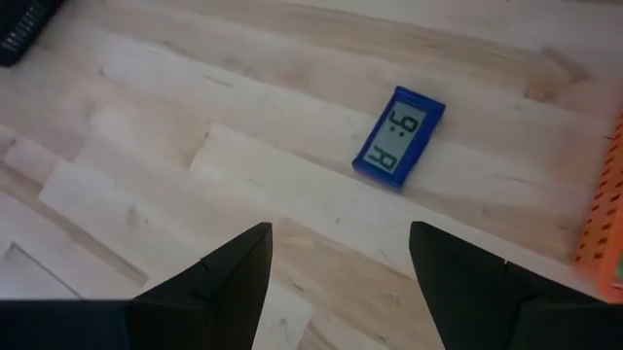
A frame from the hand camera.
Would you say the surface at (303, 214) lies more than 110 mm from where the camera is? Yes.
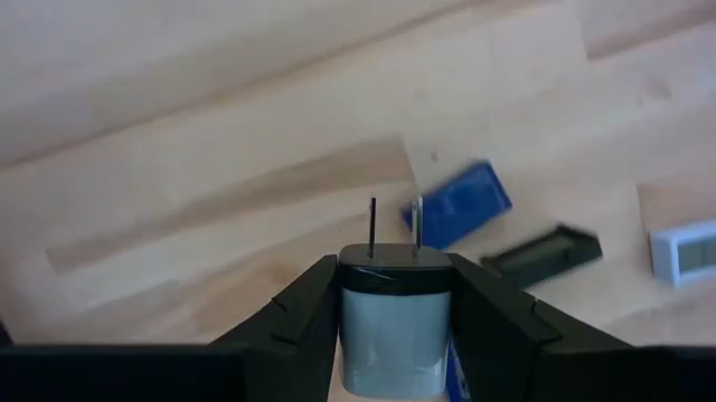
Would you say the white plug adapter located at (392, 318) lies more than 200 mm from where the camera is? No.
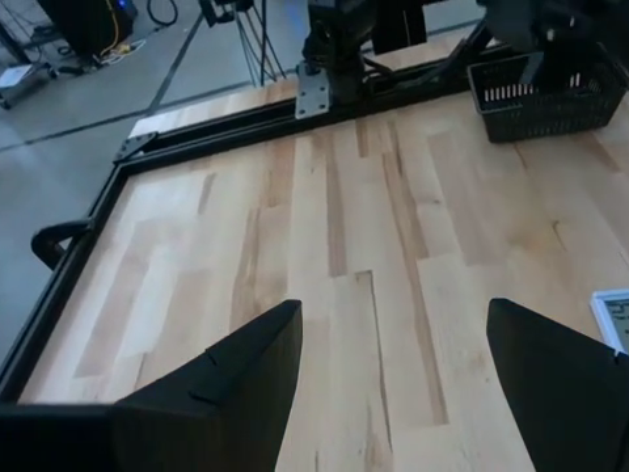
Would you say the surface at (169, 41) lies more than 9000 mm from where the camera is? No.
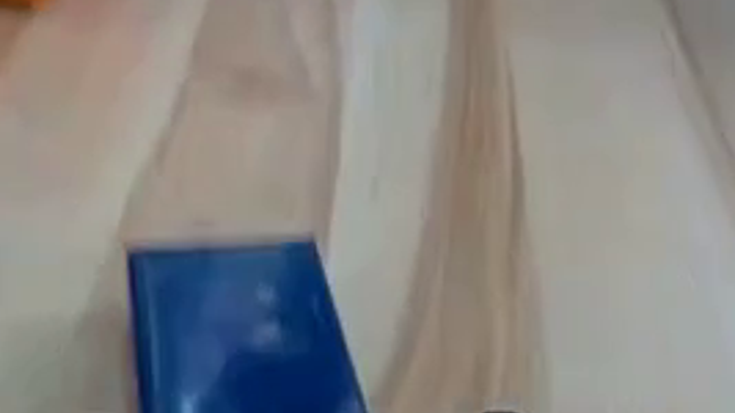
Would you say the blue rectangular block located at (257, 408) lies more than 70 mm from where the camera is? Yes.
